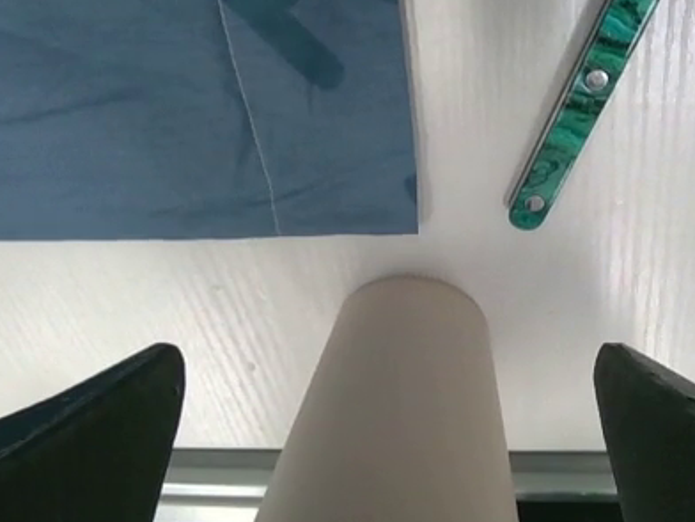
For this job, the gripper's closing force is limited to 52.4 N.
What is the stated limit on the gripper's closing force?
52.4 N
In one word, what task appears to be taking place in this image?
Manipulation
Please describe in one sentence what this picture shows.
The picture shows a pale, wood-grained surface with a flat blue item, a slim item with a marbled green handle and silver rivets, and a smooth beige rounded form between two dark gripper fingers.
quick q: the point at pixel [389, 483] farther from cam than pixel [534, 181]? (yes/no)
no
